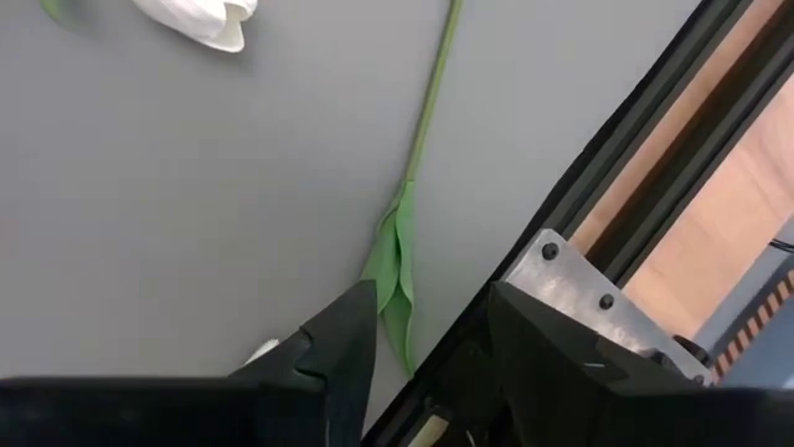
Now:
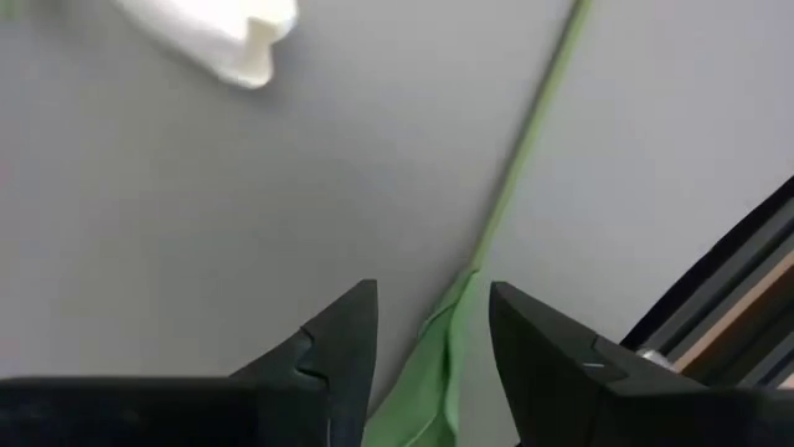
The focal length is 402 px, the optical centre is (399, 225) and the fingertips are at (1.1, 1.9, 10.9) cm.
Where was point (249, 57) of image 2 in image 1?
[228, 32]
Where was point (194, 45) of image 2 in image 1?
[188, 24]
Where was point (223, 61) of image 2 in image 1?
[209, 36]
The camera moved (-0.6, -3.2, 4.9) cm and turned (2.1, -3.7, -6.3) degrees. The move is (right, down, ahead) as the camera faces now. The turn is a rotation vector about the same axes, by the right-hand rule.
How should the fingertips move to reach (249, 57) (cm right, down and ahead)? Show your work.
In image 1: (228, 32)
Lens distortion: small
Corrected for the turn = (228, 32) rotated by (-2.1, 3.7, 6.3) degrees = (281, 39)
Shift in x = 281 - 249 = 32 px
Pixels from centre = 281 - 399 = -118 px
Depth = (focal length * move right - pixels from centre * move ahead) / shift = (402 * (-0.6) - (-118) * 4.9) / 32 = (-241.2 - (-578.2)) / 32 = 337 / 32 = 10.5 cm
Right of the camera = (x - centre x) * depth / focal length = (249 - 399) * 10.5 / 402 = -3.9 cm
Down from the camera = (y - centre y) * depth / focal length = (57 - 225) * 10.5 / 402 = -4.4 cm
Offset = (right, down, depth) - fingertips = (-3.9, -4.4, 10.5) - (1.1, 1.9, 10.9) = (-5.0, -6.3, -0.4) cm
Between the fingers? no
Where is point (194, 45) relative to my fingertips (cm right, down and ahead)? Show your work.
In image 1: (188, 24)
Lens distortion: small
Corrected for the turn = (188, 24) rotated by (-2.1, 3.7, 6.3) degrees = (245, 28)
Shift in x = 245 - 194 = 51 px
Pixels from centre = 245 - 399 = -154 px
Depth = (focal length * move right - pixels from centre * move ahead) / shift = (402 * (-0.6) - (-154) * 4.9) / 51 = (-241.2 - (-754.6)) / 51 = 513.4 / 51 = 10.1 cm
Right of the camera = (x - centre x) * depth / focal length = (194 - 399) * 10.1 / 402 = -5.2 cm
Down from the camera = (y - centre y) * depth / focal length = (45 - 225) * 10.1 / 402 = -4.5 cm
Offset = (right, down, depth) - fingertips = (-5.2, -4.5, 10.1) - (1.1, 1.9, 10.9) = (-6.3, -6.4, -0.8) cm
Between the fingers? no
